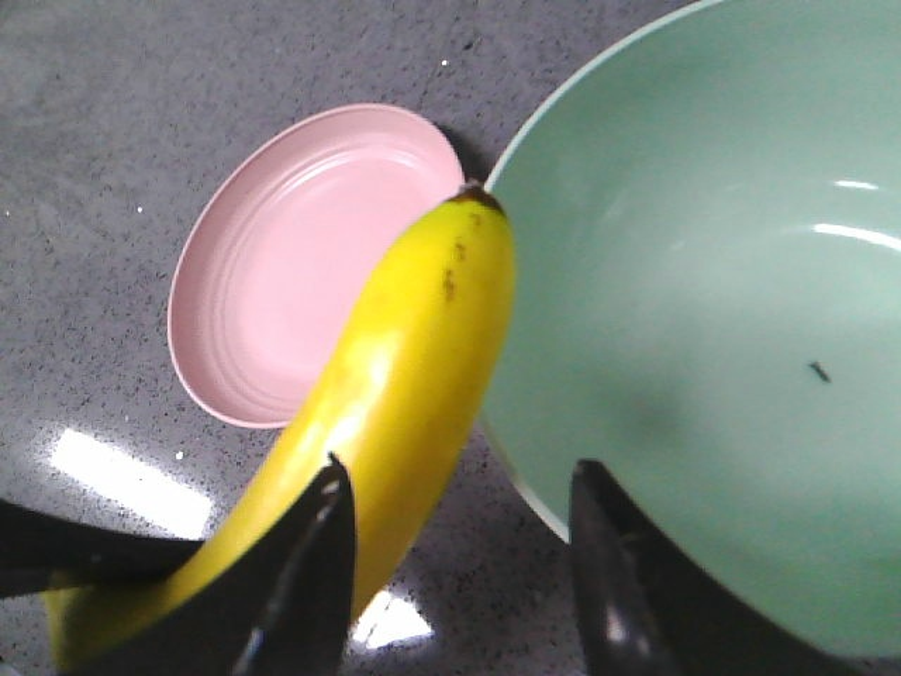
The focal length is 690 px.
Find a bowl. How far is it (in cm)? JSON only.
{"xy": [286, 242], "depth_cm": 42.5}
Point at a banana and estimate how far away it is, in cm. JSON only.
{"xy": [396, 397], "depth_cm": 15.9}
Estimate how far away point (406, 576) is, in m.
0.304
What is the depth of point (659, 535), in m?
0.090
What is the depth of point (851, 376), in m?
0.249
